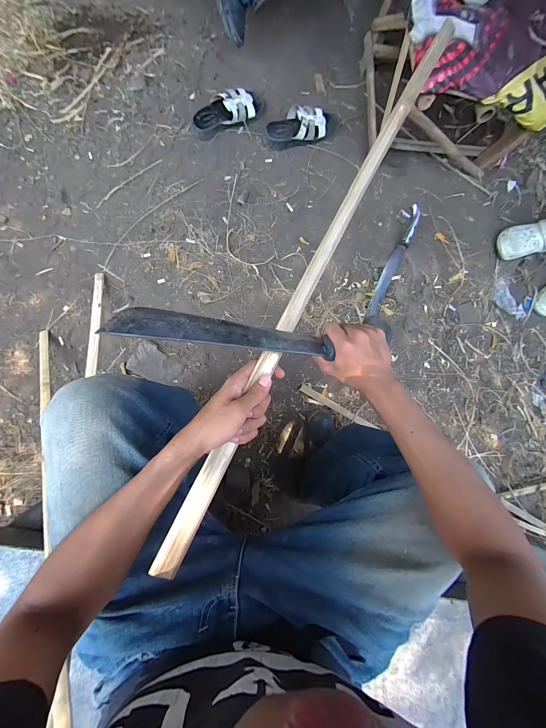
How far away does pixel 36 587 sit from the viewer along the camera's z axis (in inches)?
10.96

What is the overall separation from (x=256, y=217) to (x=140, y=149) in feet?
1.56

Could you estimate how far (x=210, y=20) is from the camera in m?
0.98

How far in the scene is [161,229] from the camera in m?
0.89

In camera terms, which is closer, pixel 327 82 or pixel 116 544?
pixel 116 544

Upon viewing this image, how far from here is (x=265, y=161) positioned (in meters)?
0.94

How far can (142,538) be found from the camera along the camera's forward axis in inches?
12.79

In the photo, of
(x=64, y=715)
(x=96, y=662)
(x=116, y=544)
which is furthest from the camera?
(x=64, y=715)

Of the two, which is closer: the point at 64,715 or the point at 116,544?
the point at 116,544

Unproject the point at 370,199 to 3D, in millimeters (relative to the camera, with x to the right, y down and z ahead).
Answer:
(347, -586, 955)

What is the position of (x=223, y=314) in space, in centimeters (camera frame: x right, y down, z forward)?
(-16.3, -16.3, 87.5)

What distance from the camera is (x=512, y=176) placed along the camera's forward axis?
3.381ft

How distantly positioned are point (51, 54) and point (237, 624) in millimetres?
1764

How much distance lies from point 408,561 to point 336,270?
2.674 feet

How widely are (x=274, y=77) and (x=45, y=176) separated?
88.4cm

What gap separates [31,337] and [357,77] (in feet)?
4.85

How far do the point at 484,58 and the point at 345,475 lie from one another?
1.13 meters

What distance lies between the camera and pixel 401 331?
0.91 metres

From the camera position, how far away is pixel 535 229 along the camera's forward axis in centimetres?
92.7

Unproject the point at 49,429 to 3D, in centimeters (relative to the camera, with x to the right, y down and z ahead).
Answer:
(-28.2, 8.3, 33.7)

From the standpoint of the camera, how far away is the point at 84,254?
0.86m

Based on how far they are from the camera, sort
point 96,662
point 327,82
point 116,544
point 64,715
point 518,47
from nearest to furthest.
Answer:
point 116,544 < point 96,662 < point 64,715 < point 518,47 < point 327,82

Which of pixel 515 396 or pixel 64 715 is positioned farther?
pixel 515 396
